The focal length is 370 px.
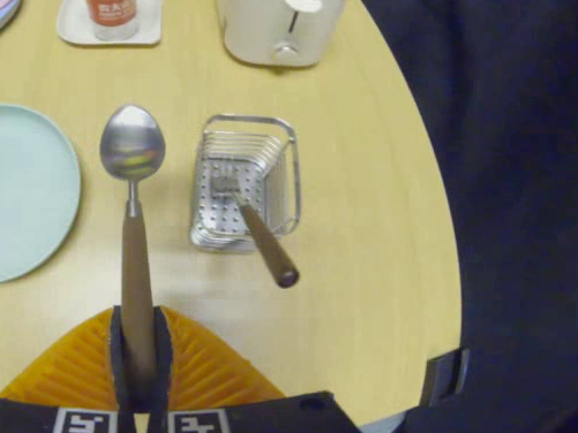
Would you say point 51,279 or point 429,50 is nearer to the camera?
point 51,279

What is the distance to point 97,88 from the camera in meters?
0.342

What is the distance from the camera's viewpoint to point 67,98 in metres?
0.328

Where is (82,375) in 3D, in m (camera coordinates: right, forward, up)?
(-0.052, 0.086, -0.056)

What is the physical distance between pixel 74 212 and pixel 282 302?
0.686 ft

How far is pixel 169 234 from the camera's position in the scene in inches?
12.89

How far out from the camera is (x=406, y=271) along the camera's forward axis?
0.389 m

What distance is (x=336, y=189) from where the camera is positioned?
39.3 centimetres

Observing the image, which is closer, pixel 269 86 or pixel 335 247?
pixel 335 247

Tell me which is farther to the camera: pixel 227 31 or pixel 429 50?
pixel 429 50

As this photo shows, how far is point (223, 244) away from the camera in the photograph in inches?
12.09

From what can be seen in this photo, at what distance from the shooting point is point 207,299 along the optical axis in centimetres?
32.1

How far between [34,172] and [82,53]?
0.186 metres

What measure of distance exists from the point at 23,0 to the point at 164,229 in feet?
1.437

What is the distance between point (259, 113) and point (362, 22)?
0.283m

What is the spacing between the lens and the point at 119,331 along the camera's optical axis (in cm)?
11.5

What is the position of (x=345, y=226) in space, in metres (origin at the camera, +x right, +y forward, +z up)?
(0.059, 0.383, -0.013)

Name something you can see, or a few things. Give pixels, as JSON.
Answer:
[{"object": "spoon", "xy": [134, 190]}, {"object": "wire cutlery holder", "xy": [245, 182]}, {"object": "fork", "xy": [253, 229]}]
